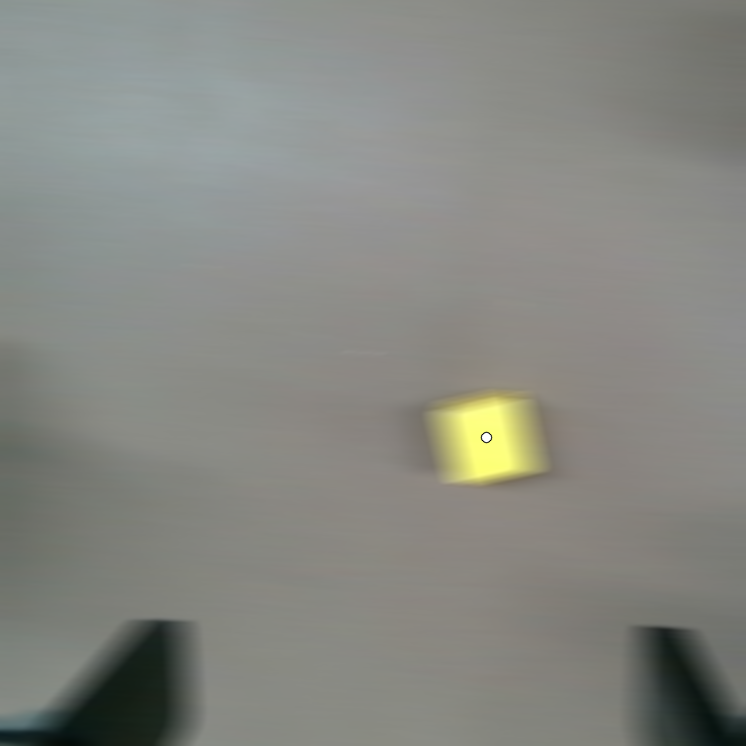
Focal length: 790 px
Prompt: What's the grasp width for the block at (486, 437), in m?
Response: 0.053m

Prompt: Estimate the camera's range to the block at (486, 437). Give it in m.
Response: 0.510m

